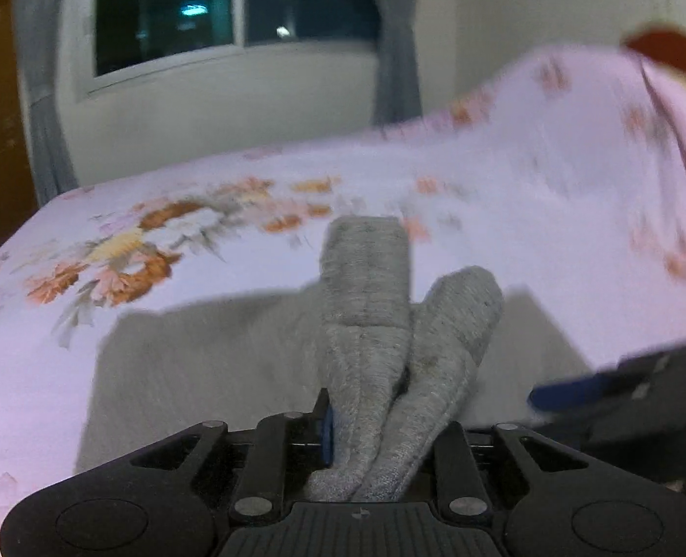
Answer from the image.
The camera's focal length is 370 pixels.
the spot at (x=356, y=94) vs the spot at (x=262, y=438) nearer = spot at (x=262, y=438)
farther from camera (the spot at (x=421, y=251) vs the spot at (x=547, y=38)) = spot at (x=547, y=38)
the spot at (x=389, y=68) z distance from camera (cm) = 172.4
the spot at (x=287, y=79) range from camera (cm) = 169.5
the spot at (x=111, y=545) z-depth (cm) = 3.9
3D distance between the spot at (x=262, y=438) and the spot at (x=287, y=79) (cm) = 195.8
